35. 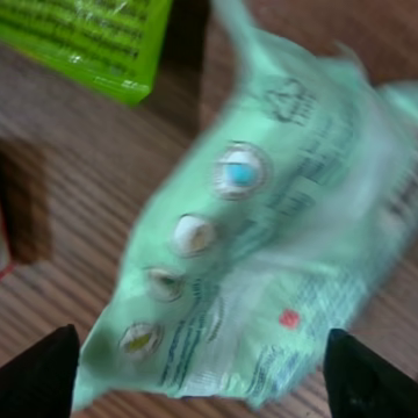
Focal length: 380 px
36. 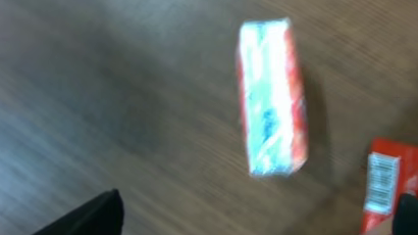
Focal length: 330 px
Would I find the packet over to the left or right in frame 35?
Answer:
right
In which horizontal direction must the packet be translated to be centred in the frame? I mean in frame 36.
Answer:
left
